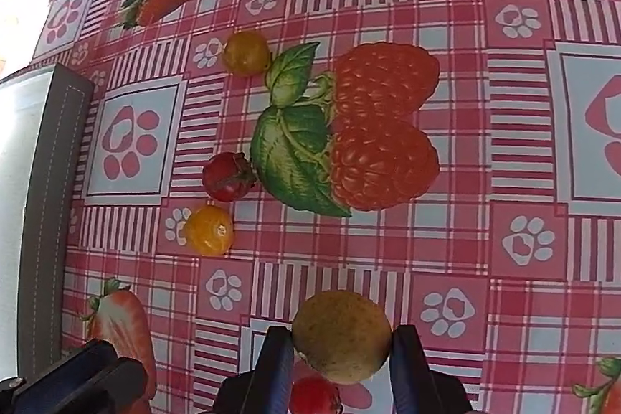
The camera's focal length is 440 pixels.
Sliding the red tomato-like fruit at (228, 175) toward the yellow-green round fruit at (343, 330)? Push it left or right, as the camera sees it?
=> Right.
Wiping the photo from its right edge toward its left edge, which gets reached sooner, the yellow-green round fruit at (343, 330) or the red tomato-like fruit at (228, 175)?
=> The yellow-green round fruit.
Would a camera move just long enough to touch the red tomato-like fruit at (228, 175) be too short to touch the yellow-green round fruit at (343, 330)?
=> No.
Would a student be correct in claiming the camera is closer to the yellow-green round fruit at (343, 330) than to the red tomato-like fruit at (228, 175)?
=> Yes.
